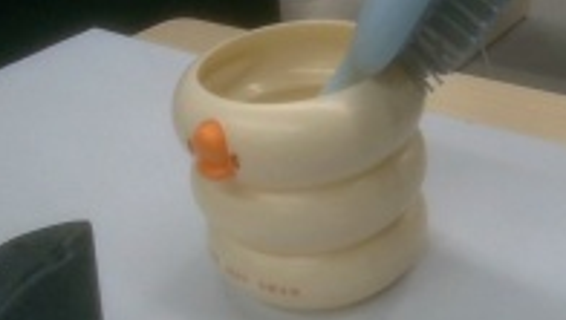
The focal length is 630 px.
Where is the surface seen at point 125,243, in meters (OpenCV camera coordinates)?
(-0.083, 0.045, 0.339)

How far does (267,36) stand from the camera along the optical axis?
29.5cm

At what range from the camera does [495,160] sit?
0.358 meters

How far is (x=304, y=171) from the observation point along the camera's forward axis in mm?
230

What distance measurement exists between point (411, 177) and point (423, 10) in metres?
0.078

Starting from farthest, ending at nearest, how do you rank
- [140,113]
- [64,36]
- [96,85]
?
[64,36]
[96,85]
[140,113]

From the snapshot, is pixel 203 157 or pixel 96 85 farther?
pixel 96 85

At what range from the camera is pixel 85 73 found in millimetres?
540

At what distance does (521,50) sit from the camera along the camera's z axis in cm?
198.7

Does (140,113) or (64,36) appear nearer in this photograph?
(140,113)

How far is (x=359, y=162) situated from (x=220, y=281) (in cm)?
10.7

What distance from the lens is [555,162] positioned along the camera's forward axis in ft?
1.135

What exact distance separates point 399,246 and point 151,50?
36.7 centimetres

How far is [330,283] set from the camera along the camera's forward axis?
0.851 ft

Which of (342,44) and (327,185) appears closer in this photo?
(327,185)

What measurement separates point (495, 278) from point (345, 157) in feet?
0.341

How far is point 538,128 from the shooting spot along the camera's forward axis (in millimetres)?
413

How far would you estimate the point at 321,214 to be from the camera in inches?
9.48

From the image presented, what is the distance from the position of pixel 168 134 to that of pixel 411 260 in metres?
0.218

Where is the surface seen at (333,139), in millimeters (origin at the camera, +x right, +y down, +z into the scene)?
(19, -7, 226)

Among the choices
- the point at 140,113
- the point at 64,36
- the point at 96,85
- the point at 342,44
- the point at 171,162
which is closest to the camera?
the point at 342,44

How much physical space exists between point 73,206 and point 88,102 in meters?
0.139

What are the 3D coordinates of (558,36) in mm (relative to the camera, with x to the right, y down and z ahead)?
(910, -409, 2041)
